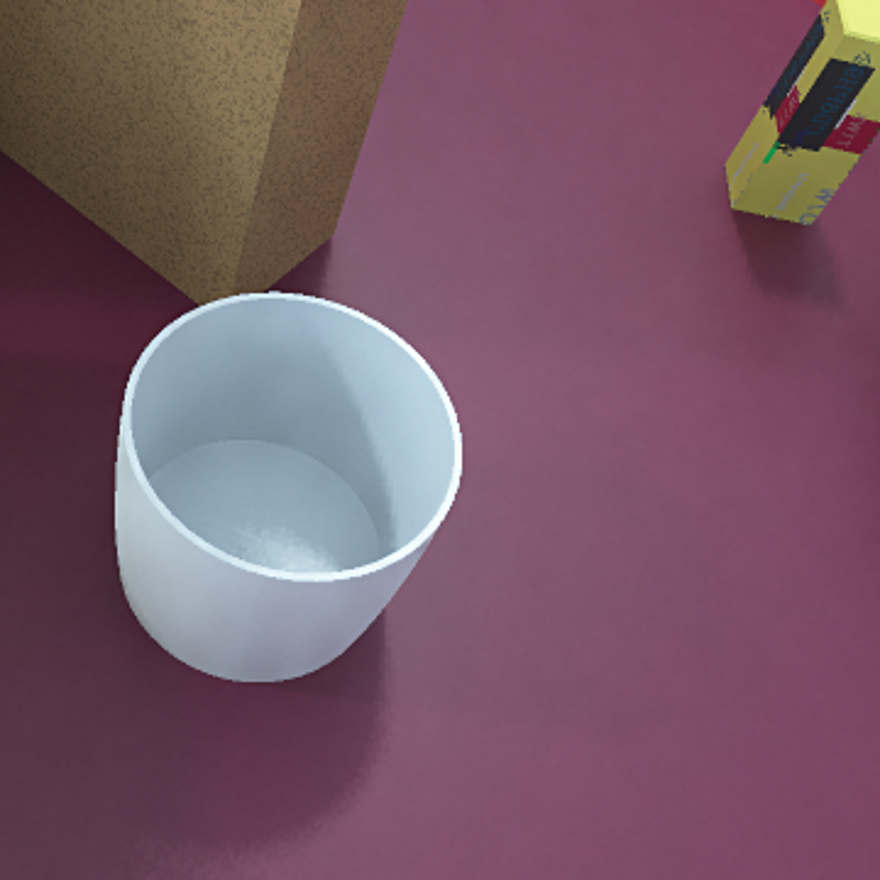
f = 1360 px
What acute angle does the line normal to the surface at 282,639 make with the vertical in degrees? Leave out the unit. 86
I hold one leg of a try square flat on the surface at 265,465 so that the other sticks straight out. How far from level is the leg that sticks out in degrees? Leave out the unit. 90
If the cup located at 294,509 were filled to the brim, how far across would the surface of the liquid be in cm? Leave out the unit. 5.6
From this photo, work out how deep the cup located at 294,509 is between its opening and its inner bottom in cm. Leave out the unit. 4.3
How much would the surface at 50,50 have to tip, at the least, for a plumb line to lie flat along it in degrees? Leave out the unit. 0
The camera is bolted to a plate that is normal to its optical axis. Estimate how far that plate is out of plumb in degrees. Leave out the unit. 52
